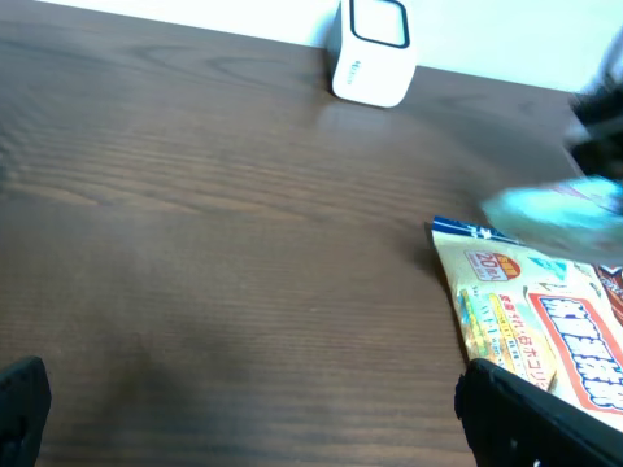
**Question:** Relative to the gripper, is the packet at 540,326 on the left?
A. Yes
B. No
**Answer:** B

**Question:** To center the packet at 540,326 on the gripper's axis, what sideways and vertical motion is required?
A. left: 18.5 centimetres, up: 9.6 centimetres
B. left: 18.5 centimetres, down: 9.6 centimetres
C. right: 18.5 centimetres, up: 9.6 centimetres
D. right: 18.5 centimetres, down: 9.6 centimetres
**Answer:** D

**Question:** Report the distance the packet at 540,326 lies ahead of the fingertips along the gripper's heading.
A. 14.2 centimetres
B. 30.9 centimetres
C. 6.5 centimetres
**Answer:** A

